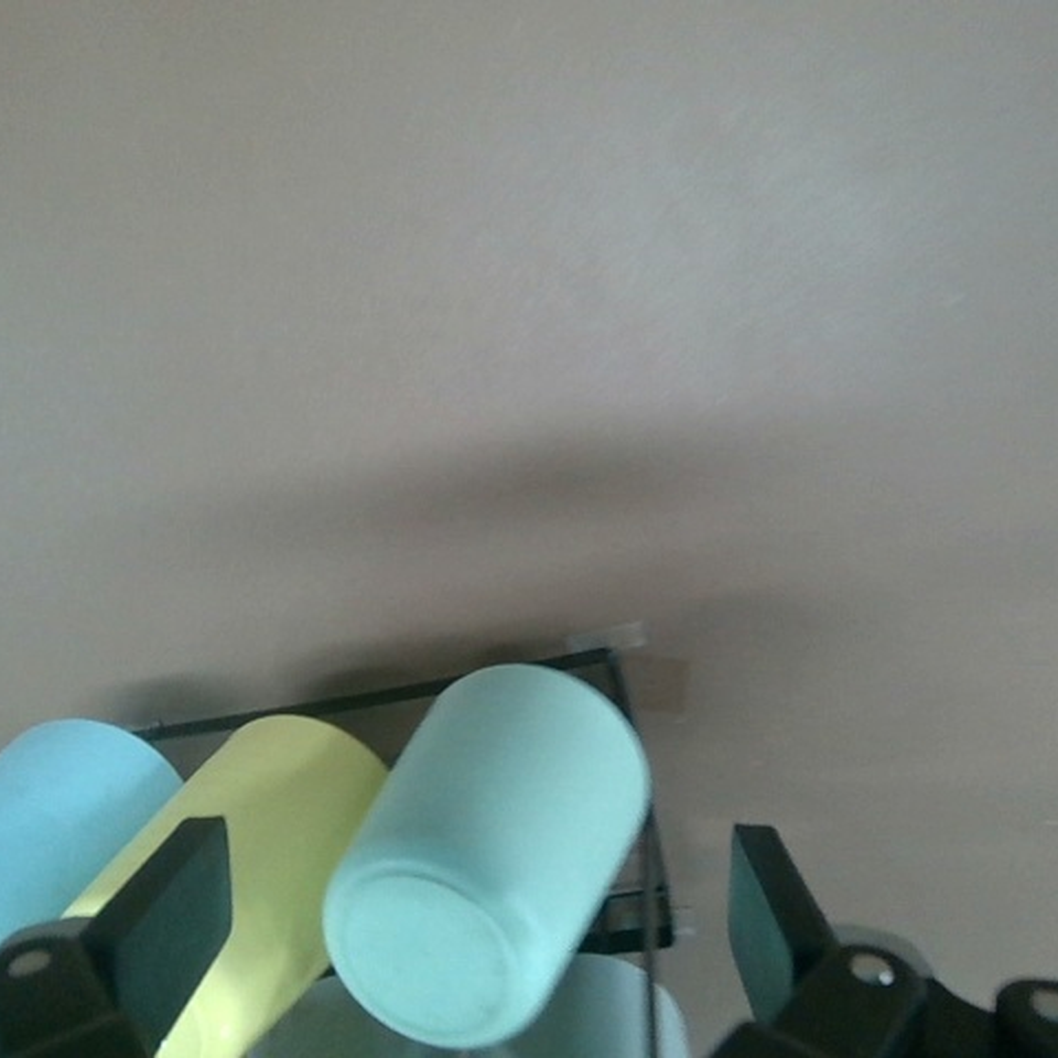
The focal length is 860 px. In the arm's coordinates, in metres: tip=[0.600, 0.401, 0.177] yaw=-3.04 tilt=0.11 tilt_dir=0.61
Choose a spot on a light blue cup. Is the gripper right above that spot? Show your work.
Light blue cup: pixel (466, 891)
Spot straight below the gripper: (531, 692)
Error right in the picture ≈ -0.009 m
Error up in the picture ≈ -0.024 m
Picture right, in the arm's axes = (cos(yaw), sin(yaw)) = (cos(-3.04), sin(-3.04)) = (-0.995, -0.101)
Picture up, in the arm's axes = (-sin(yaw), cos(yaw)) = (0.101, -0.995)
Move = error right × picture right + error up × picture up = -0.009 × (-0.995, -0.101) + (-0.024) × (0.101, -0.995) = (0.007, 0.025) m
Target = tip + move = (0.600, 0.401) + (0.007, 0.025) = (0.607, 0.426) m
Length of the move = √(0.007² + 0.025²) = 0.026 m
Lined up (within 0.02 m)? 0.026 ≥ 0.02, so no
